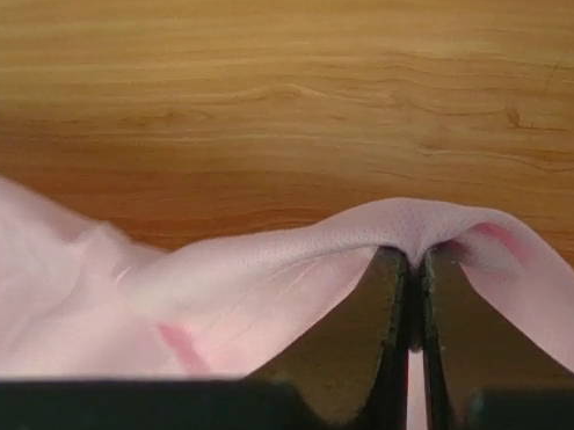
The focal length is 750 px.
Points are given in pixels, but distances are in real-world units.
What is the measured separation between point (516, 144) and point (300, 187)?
4.16 inches

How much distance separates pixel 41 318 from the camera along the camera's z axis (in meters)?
0.34

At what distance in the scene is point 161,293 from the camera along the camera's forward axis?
293 mm

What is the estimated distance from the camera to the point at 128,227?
41.2cm

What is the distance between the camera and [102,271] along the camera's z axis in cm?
32.3

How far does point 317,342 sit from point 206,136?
0.30m

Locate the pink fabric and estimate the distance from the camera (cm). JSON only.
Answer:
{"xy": [5, 260], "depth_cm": 34.6}

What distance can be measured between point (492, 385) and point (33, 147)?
1.308 feet

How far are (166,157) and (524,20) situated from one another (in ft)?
0.63

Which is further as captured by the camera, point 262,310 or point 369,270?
point 262,310

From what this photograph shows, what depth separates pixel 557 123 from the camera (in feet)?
0.98

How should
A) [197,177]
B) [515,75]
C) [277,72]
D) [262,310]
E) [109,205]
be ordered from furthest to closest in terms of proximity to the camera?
1. [109,205]
2. [197,177]
3. [277,72]
4. [515,75]
5. [262,310]

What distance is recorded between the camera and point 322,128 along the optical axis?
352mm

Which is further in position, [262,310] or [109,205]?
[109,205]

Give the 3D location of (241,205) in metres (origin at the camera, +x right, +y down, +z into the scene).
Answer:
(-0.020, -0.005, 0.377)

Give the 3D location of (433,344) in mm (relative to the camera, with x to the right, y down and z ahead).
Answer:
(18, 15, 89)

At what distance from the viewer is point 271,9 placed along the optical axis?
358mm

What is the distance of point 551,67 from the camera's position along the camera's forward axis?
29.8 cm
